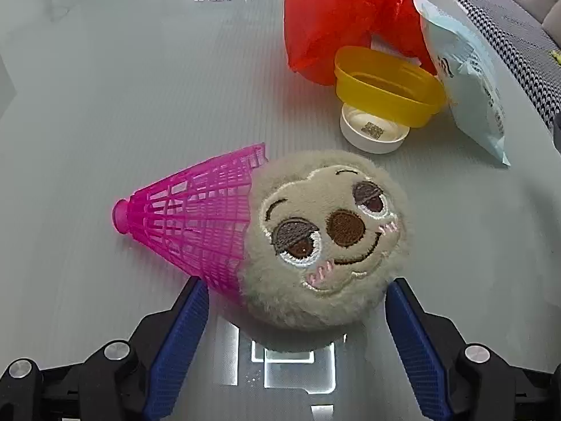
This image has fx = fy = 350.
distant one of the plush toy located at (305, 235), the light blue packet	The light blue packet
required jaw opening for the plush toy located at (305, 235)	82 mm
